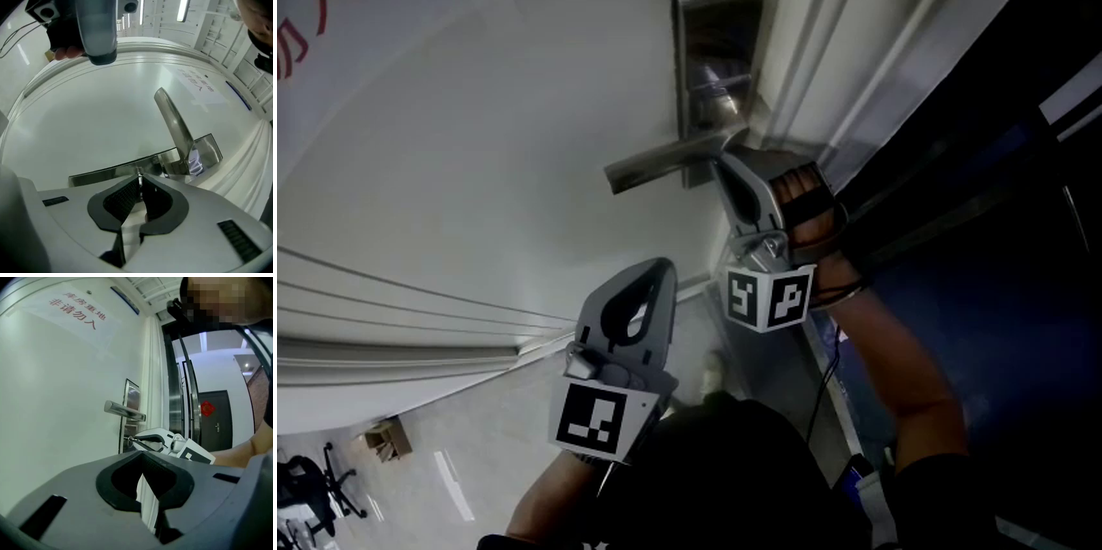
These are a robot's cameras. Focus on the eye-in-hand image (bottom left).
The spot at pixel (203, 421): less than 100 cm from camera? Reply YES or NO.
NO.

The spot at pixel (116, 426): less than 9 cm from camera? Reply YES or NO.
NO.

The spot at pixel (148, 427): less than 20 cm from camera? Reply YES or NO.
NO.

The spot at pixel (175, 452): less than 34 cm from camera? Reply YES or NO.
YES.

